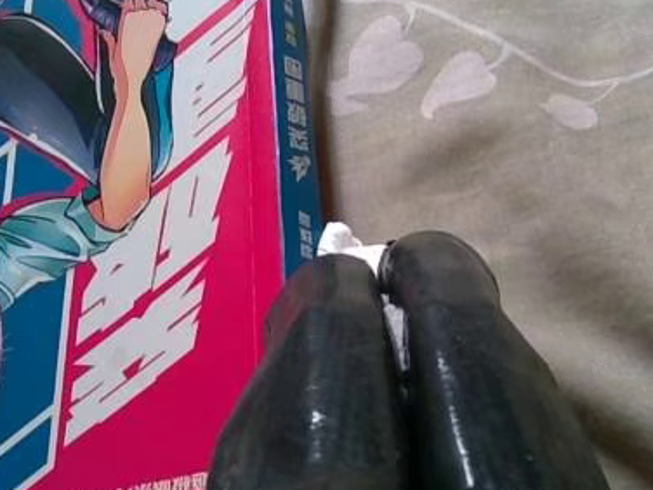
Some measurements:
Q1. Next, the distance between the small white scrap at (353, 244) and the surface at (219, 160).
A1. 0.032 m

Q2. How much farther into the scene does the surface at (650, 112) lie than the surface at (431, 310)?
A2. 0.027 m

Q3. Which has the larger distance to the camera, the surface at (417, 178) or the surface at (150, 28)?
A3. the surface at (150, 28)

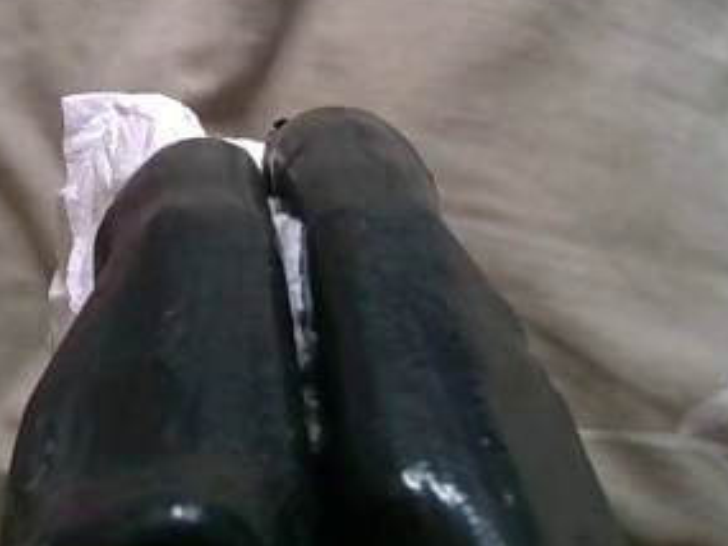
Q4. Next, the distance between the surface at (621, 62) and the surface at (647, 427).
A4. 0.092 m

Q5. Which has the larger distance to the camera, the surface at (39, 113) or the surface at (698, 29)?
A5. the surface at (698, 29)

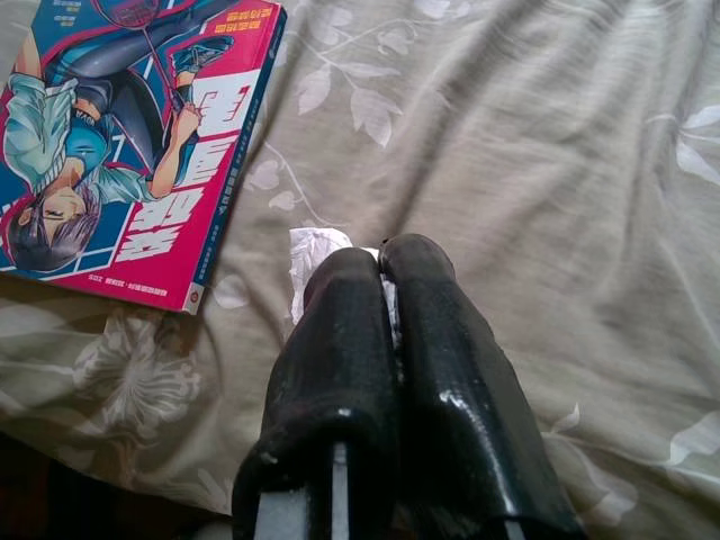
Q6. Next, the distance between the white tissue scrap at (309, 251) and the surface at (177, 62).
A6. 0.198 m

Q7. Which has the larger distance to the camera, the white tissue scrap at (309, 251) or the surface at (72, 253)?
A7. the surface at (72, 253)

